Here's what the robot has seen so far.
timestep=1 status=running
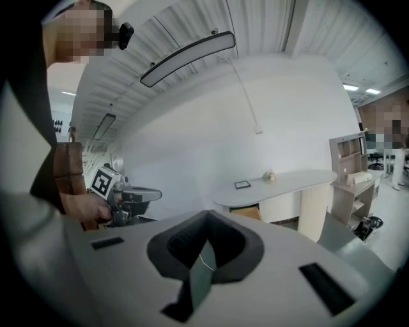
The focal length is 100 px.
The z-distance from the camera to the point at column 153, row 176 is 170 centimeters.
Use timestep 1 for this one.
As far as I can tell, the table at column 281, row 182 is 75 centimeters from the camera.
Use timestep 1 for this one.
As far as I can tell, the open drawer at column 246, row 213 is 72 centimeters from the camera.
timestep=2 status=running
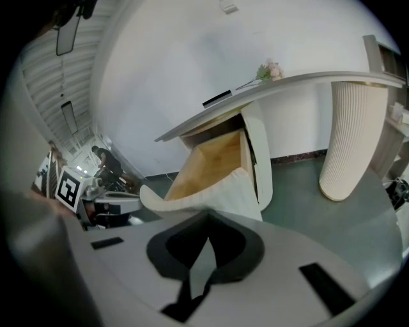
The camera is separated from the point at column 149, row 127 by 110 centimeters.
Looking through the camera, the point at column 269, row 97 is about 53 centimeters away.
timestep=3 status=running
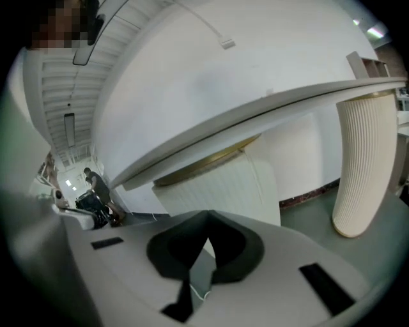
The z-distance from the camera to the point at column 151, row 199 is 123 centimeters.
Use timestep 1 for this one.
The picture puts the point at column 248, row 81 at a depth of 105 centimeters.
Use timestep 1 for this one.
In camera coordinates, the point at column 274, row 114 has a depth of 99 centimeters.
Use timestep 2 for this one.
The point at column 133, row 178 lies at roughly 256 centimeters from the camera.
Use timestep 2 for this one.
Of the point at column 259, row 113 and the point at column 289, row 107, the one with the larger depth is the point at column 289, row 107.
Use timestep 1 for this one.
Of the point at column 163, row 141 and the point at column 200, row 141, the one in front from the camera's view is the point at column 200, row 141.
